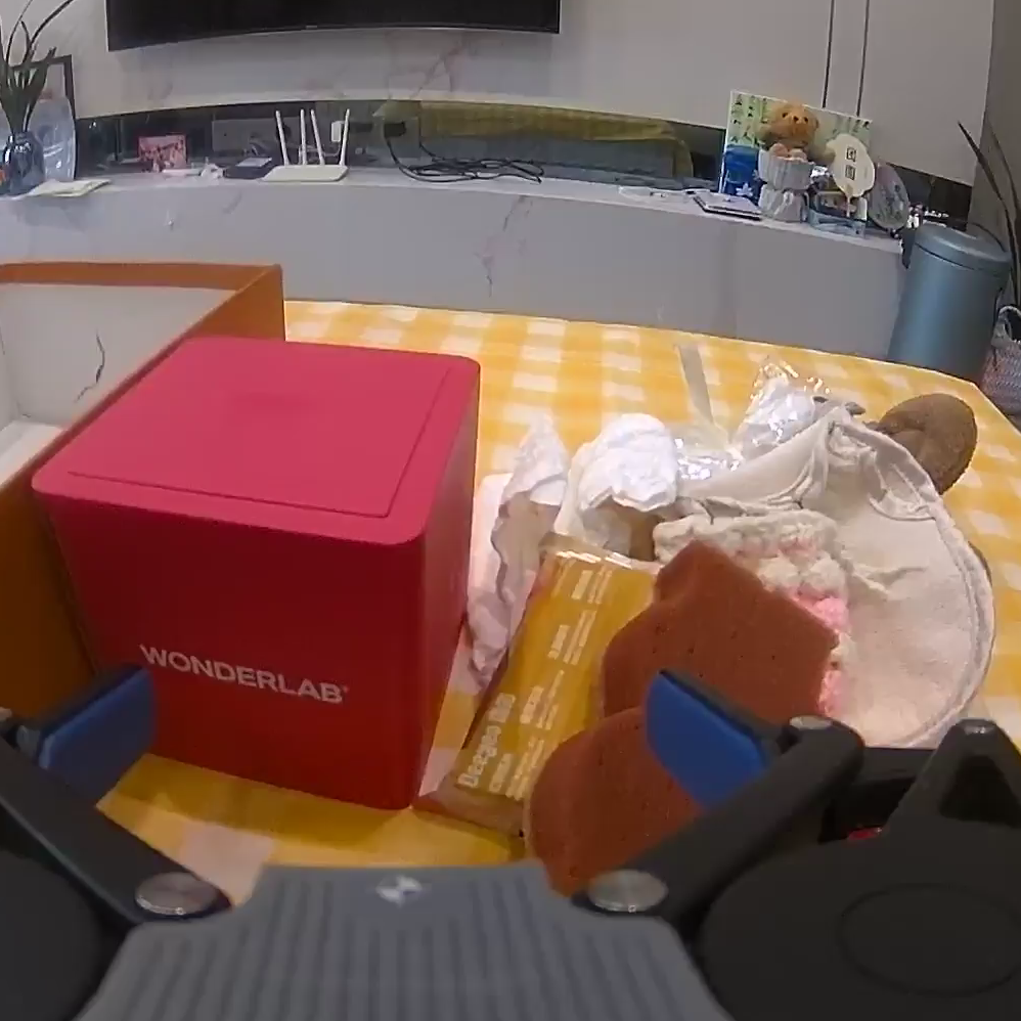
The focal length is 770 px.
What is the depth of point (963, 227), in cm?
157.2
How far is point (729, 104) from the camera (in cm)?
159.4
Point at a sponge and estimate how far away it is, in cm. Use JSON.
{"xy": [713, 624], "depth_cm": 20.9}
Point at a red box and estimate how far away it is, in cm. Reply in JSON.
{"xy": [264, 518], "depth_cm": 18.8}
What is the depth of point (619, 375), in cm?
54.4
